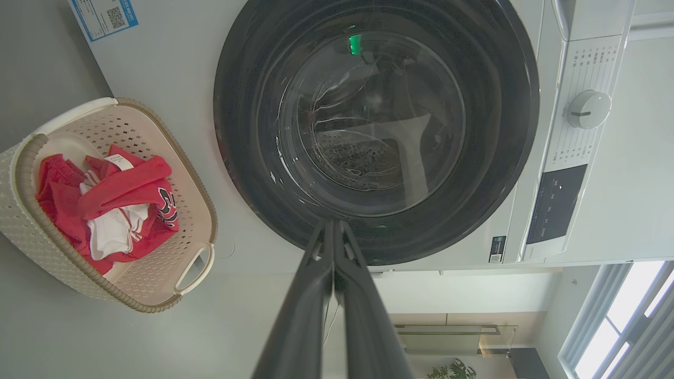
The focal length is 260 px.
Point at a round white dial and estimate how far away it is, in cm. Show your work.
Position in the image: (589, 108)
Endpoints: (582, 128), (594, 90)
Apparent span = sqrt((594 - 582)^2 + (128 - 90)^2) = 40 px
Physical span: about 6.0 cm
Depth = focal length * physical span / apparent span = 260 * 6.0 / 40 = 39.0 cm
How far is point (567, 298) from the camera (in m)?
2.65
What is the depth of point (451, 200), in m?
0.45
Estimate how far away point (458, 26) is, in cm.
32.7
